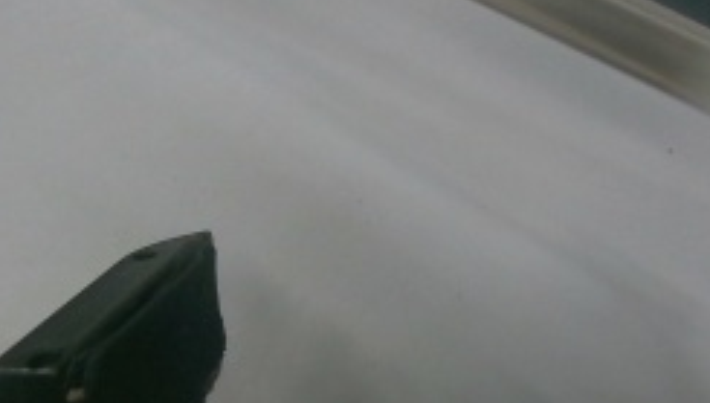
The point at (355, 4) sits 0.18 m from the camera.
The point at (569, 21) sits 0.18 m from the camera.
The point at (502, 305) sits 0.13 m from the camera.
